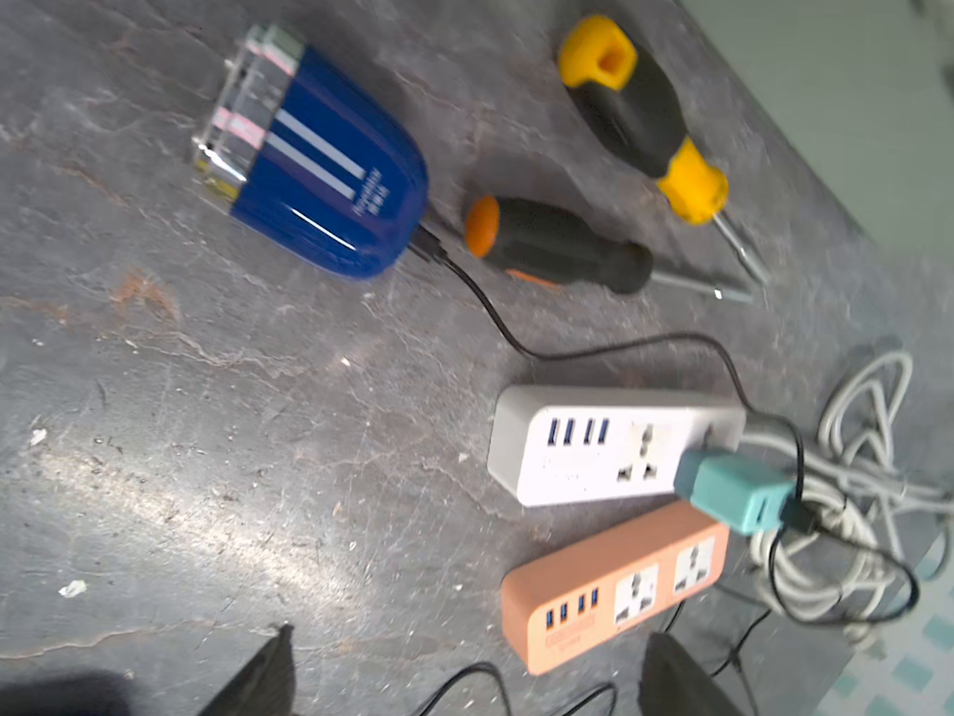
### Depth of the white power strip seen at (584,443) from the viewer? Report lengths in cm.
23.4

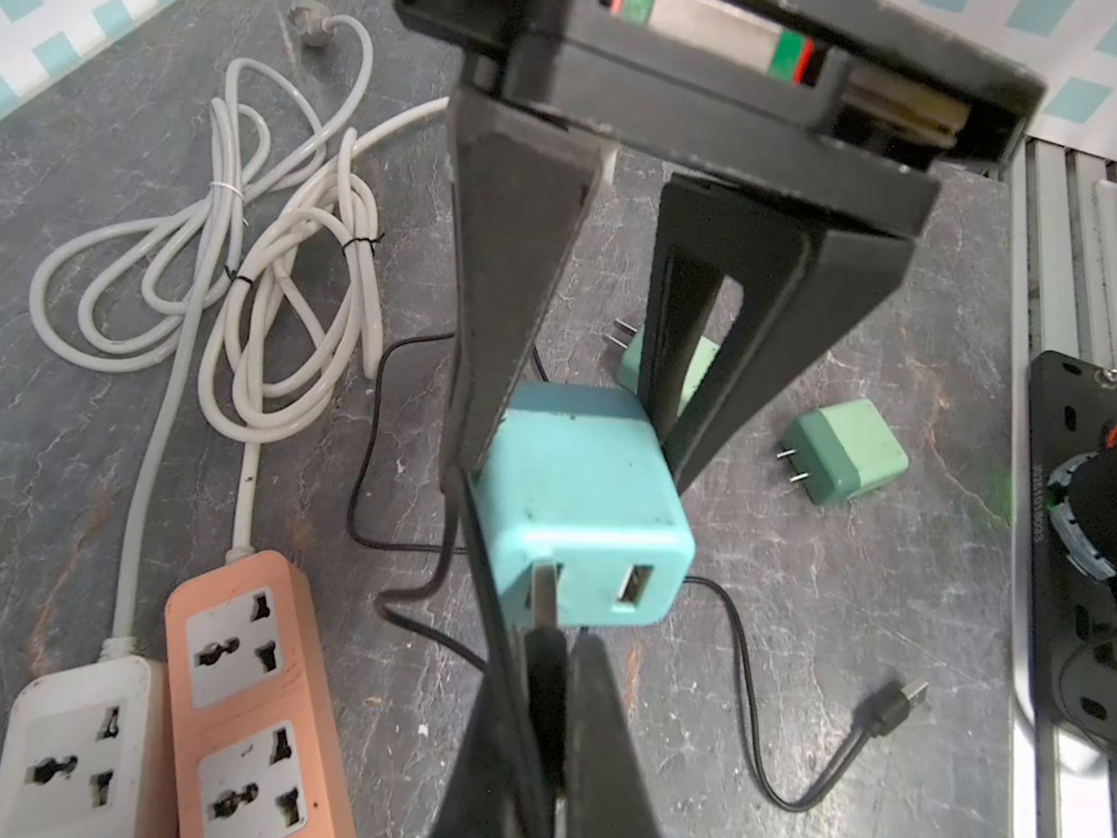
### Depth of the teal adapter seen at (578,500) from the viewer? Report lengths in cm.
11.4

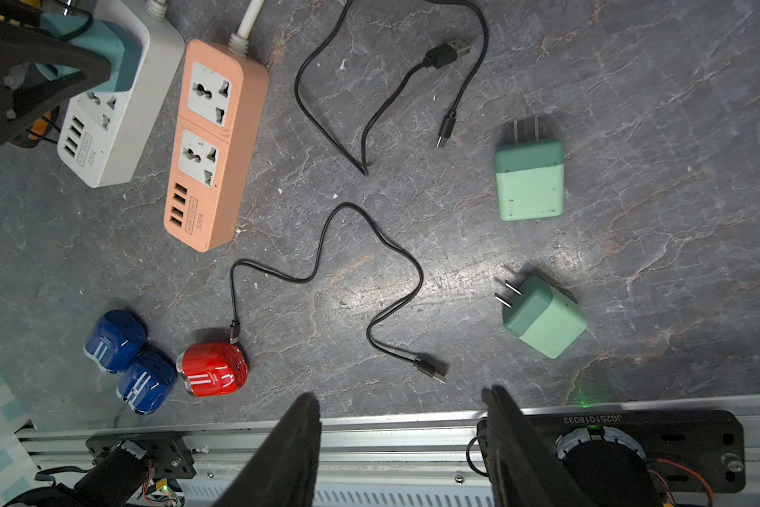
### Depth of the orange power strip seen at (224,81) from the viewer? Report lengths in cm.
23.6

